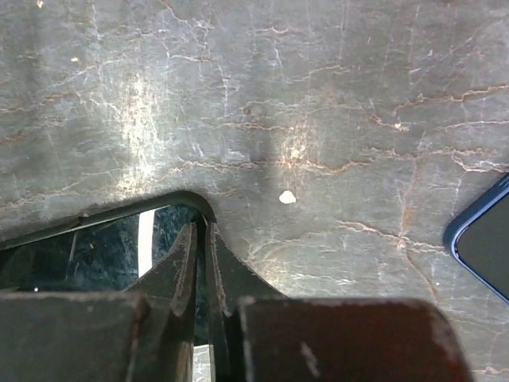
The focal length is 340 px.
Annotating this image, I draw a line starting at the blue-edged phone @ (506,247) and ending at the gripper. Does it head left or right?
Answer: left
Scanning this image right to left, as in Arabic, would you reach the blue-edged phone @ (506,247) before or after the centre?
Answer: before
